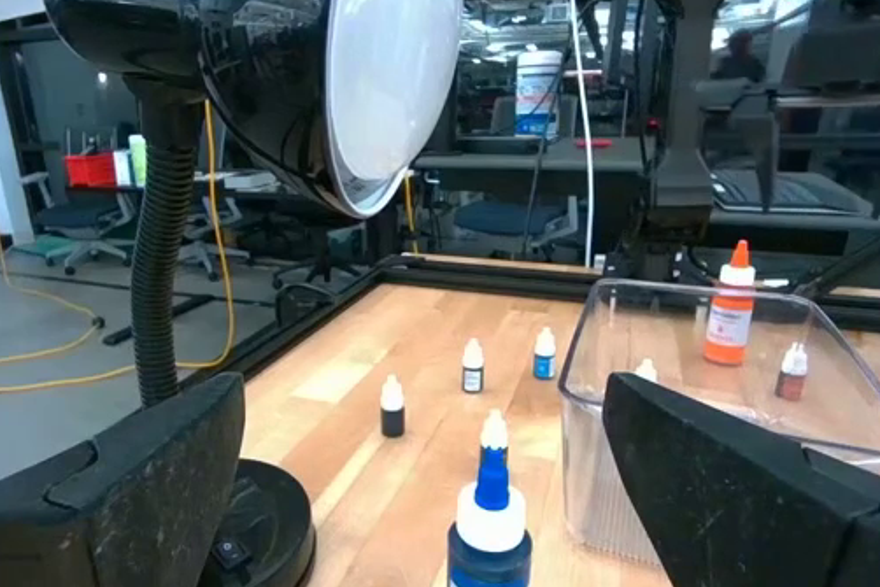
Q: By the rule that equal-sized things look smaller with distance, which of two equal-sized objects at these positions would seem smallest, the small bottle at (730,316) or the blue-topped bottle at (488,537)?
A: The small bottle
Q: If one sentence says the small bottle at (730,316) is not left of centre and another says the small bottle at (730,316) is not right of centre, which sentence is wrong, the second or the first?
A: The second
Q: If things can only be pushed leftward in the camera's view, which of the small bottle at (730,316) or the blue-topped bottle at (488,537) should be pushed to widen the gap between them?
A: The blue-topped bottle
